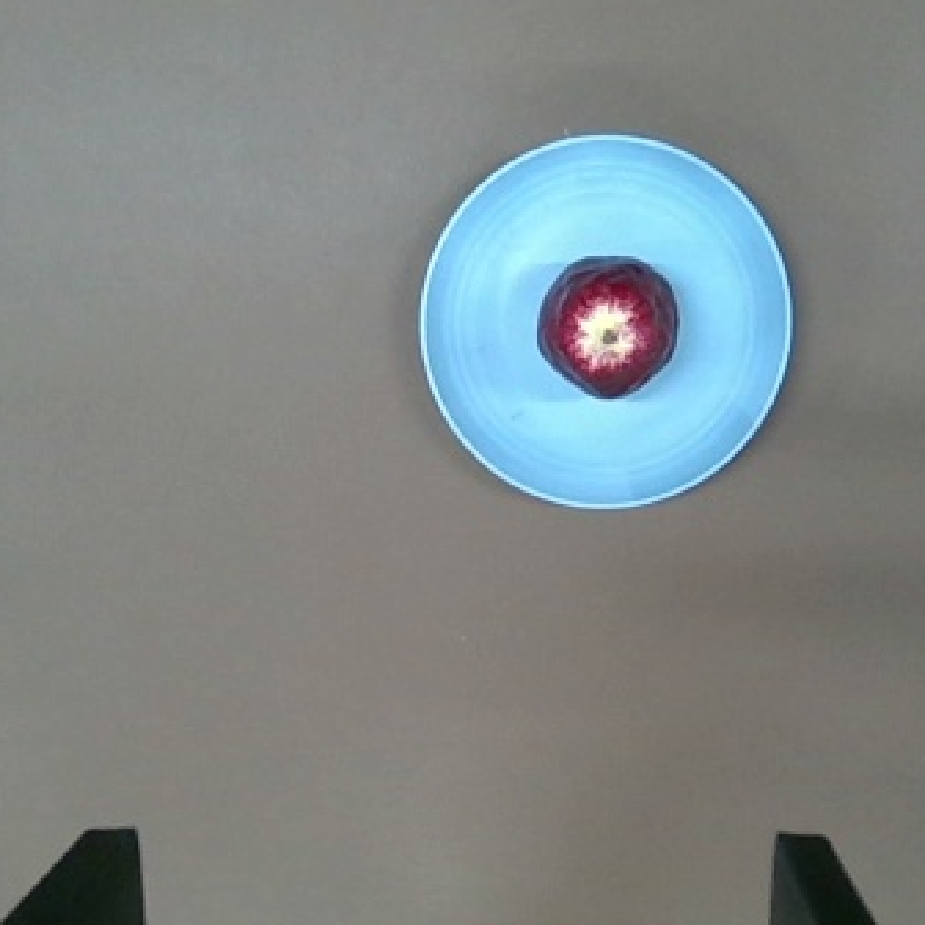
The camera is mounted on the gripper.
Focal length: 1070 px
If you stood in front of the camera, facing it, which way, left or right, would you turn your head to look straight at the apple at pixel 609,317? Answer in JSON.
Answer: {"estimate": "left"}
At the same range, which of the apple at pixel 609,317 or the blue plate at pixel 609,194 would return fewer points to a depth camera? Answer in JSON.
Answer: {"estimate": "the apple"}
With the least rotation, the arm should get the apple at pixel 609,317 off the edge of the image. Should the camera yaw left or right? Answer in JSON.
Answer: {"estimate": "left"}
